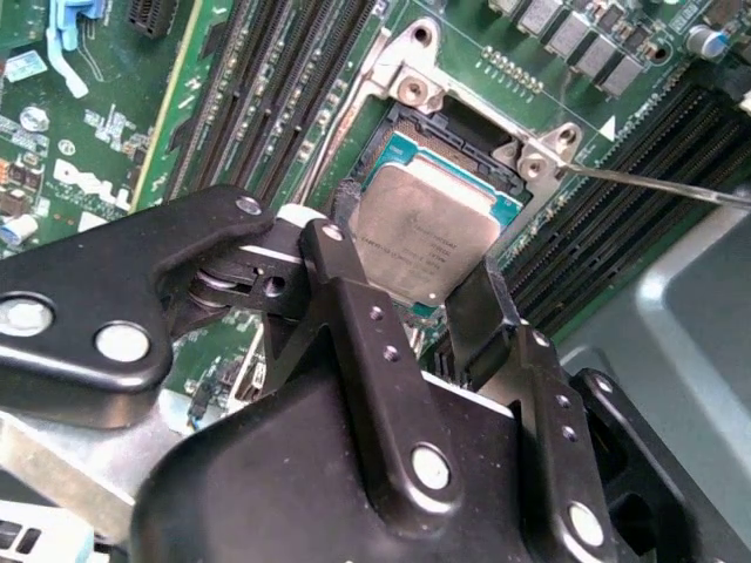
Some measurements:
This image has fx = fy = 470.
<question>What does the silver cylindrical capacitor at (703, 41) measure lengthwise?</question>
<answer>1 cm.</answer>
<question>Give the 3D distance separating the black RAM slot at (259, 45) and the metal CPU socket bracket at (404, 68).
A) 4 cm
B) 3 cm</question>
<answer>A</answer>
